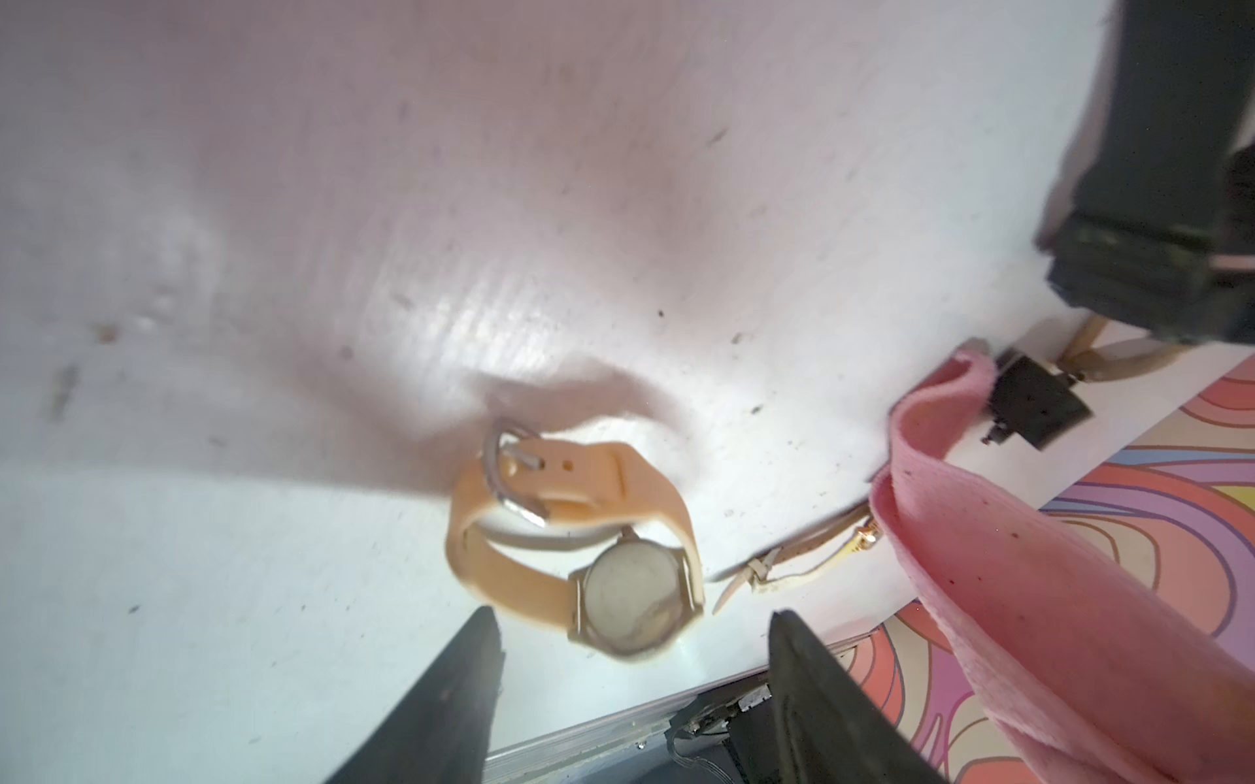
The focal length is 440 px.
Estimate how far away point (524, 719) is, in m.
0.232
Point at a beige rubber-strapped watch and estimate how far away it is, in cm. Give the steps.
Position in the image: (629, 600)
Endpoints: (457, 480), (702, 587)
Apparent span = sqrt((702 - 457)**2 + (587 - 480)**2) = 267 px
Actual span ~ 6.6 cm
Depth = focal length * actual span / apparent span = 440 * 6.6 / 267 = 10.9 cm
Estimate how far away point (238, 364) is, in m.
0.065
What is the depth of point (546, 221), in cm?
6.9
